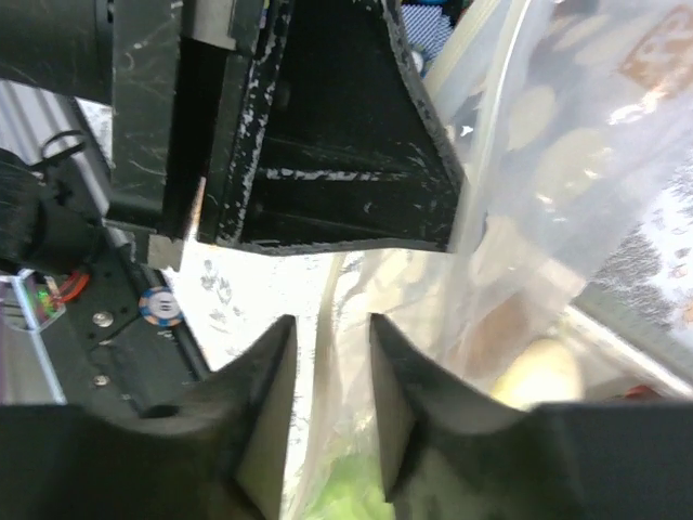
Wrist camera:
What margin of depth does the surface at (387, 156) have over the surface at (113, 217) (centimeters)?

~3.1 cm

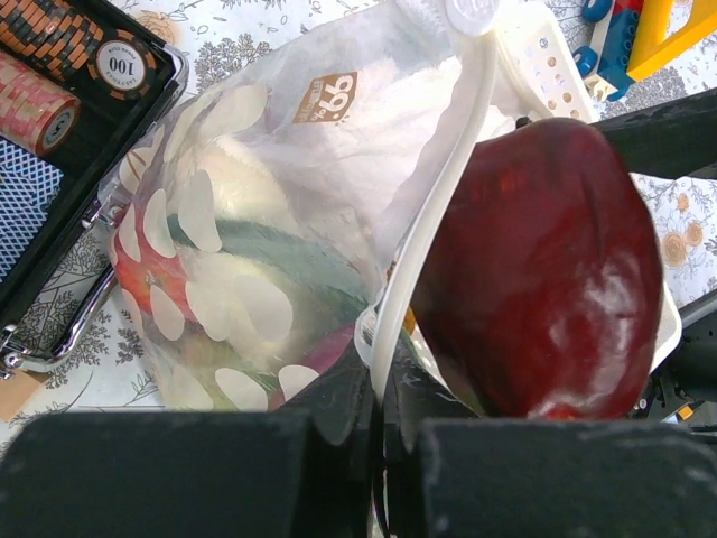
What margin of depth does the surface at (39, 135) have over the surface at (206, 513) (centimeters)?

~23.4 cm

